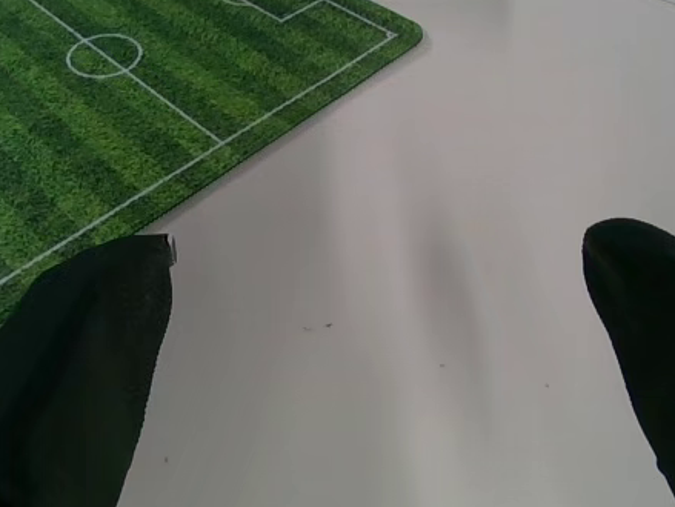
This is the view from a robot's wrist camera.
quick q: the surface at (133, 265) under 0.03 meters from the cam?
A: No
B: Yes
A

I'm trying to tell which is farther from the camera, the surface at (640, 231) or the surface at (314, 429).
A: the surface at (314, 429)
B: the surface at (640, 231)
A

For the surface at (420, 91) and the surface at (654, 371), how much farther from the camera is the first?
A: 1.362 meters
B: 0.184 meters
C: 0.358 meters
D: 0.699 meters
B

Does the surface at (474, 115) sit beyond the 0.11 meters mark from the camera?
A: Yes
B: No
A

From where this photo was taken, how far away is the surface at (323, 33)?
A: 0.498 meters
B: 0.293 meters
B

